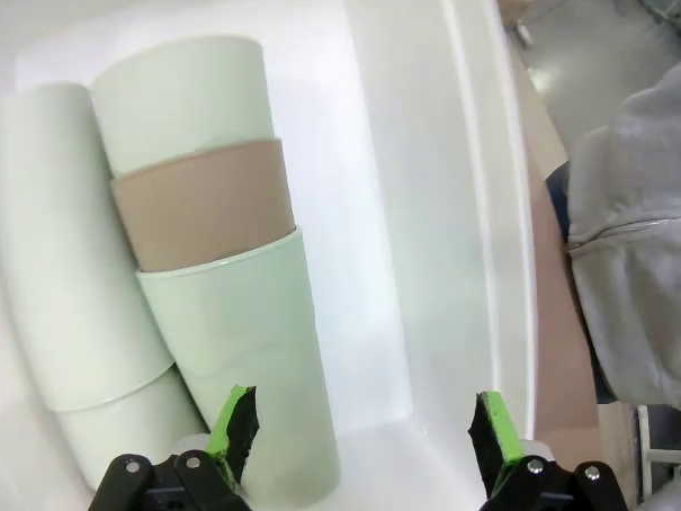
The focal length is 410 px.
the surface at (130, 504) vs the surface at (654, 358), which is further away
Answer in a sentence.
I think the surface at (654, 358).
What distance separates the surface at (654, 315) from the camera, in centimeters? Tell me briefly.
Approximately 30.0 cm.
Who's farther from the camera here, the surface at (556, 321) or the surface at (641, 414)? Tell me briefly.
The surface at (641, 414), I'd say.
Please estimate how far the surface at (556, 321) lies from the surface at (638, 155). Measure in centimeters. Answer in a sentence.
They're about 19.3 cm apart.
